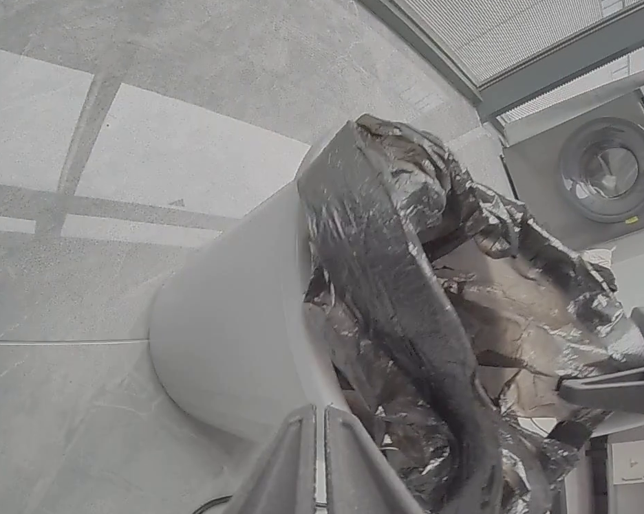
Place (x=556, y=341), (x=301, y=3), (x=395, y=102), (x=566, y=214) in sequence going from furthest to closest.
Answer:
(x=566, y=214), (x=395, y=102), (x=301, y=3), (x=556, y=341)

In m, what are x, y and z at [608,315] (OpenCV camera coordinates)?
(0.174, 0.039, 0.182)

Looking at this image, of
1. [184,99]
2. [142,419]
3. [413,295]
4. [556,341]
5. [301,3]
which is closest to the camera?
[413,295]

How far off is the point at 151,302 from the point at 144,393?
85mm

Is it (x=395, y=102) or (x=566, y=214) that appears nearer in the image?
(x=395, y=102)

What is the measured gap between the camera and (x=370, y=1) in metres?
0.939

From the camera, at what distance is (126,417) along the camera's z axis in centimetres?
27.3

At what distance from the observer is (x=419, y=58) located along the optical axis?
1173 mm

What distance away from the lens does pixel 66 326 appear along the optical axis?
0.257 metres

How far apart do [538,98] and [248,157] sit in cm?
173.7

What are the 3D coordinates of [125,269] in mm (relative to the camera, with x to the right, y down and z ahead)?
(-183, 14, 308)

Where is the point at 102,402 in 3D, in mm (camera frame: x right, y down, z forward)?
(-184, 126, 262)

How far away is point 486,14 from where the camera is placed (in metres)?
1.099

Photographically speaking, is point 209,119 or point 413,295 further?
point 209,119

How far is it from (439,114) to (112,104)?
3.434ft

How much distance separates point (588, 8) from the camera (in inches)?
41.38

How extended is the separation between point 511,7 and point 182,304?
1528 mm

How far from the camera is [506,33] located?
3.978 feet

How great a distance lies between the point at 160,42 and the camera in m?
0.390

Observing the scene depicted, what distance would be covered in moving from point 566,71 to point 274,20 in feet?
4.772

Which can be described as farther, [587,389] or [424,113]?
[424,113]

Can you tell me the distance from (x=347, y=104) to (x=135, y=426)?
2.128 ft

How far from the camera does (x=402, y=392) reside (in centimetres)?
13.0
